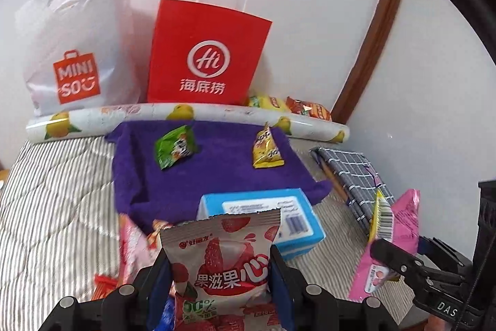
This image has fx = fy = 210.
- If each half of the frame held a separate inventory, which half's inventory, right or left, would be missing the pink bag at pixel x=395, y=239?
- left
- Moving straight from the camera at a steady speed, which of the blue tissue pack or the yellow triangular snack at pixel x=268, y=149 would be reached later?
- the yellow triangular snack
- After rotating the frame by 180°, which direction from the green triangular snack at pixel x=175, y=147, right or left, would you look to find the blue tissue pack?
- left
